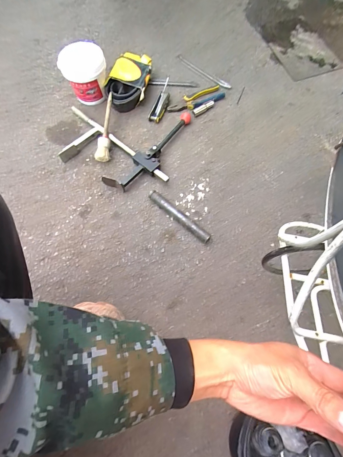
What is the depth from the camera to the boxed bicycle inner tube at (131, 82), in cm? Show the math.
Opposite edges: (136, 54), (118, 111)
Physical size across the view ≈ 19.4 cm
Apparent size = √((136 - 118)² + (111 - 54)²) = 60 px
Focal length ≈ 240 px
Depth = focal length · physical size / apparent size = 240 · 19.4 / 60 = 77.6 cm
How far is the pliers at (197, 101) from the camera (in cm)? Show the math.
Opposite edges: (167, 110), (224, 91)
Physical size across the view ≈ 19.6 cm
Apparent size = √((224 - 167)² + (110 - 91)²) = 60 px
Depth = focal length · physical size / apparent size = 240 · 19.6 / 60 = 78.4 cm
